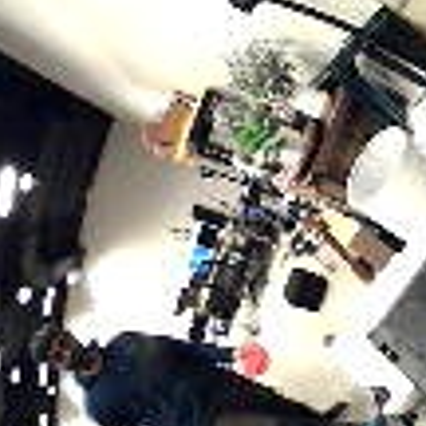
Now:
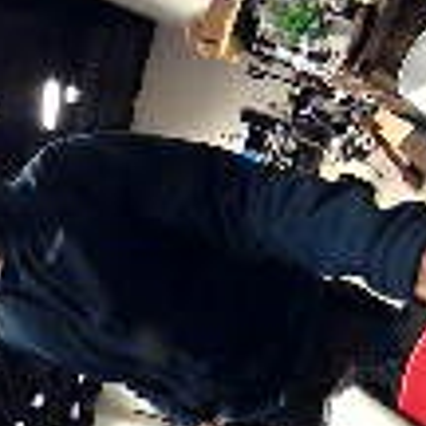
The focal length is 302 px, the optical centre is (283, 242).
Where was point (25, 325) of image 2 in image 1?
moved
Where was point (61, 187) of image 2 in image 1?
moved
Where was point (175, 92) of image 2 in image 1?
[128, 189]
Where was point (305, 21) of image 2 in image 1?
[260, 138]
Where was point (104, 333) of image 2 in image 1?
moved
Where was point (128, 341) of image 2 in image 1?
moved
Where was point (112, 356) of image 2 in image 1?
moved
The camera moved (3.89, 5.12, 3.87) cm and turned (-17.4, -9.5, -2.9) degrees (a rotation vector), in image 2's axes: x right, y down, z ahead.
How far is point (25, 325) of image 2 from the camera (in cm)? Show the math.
Match in image 1: it moved, so can't triangulate
Depth by eye ≈ 36.1 cm
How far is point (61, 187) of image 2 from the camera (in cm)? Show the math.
Match in image 1: it moved, so can't triangulate
Depth by eye ≈ 33.3 cm
